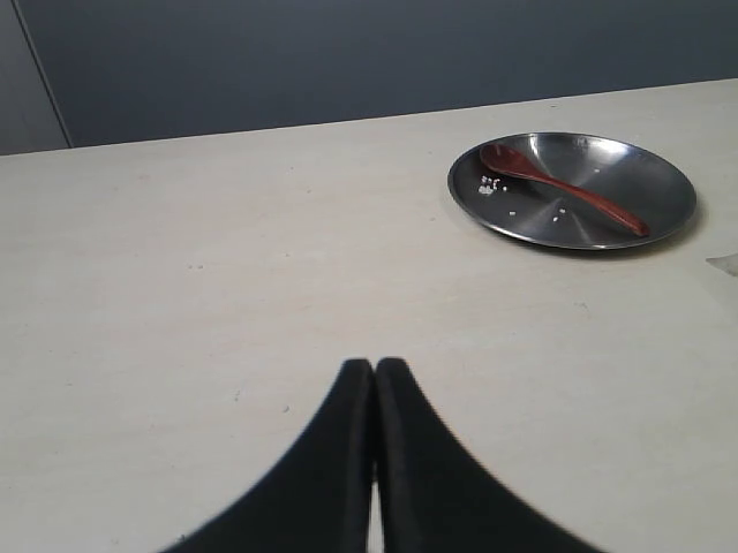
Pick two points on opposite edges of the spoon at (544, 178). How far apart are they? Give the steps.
True size: about 16.0 cm
Opposite edges: (480, 150), (646, 223)
Size in pixels = sqrt((646 - 480)^2 + (223 - 150)^2) = 181 px
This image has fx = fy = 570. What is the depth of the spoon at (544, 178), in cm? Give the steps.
Distance from the camera = focal length * true size / size in pixels = 570 * 16.0 / 181 = 50.4 cm
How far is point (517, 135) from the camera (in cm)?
55.9
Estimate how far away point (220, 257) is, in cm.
44.5
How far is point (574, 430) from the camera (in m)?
0.302
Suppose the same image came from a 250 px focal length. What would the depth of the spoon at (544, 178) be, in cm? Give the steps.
Distance from the camera = focal length * true size / size in pixels = 250 * 16.0 / 181 = 22.1 cm
